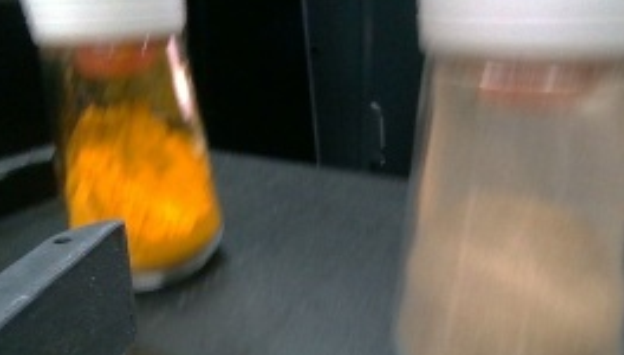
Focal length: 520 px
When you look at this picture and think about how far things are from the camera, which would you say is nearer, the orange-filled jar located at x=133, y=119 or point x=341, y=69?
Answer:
The orange-filled jar located at x=133, y=119.
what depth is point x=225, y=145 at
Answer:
1.46m.
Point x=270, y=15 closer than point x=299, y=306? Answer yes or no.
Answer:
No.
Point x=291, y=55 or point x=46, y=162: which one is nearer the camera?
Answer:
Point x=46, y=162.
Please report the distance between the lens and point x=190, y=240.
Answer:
0.22m.
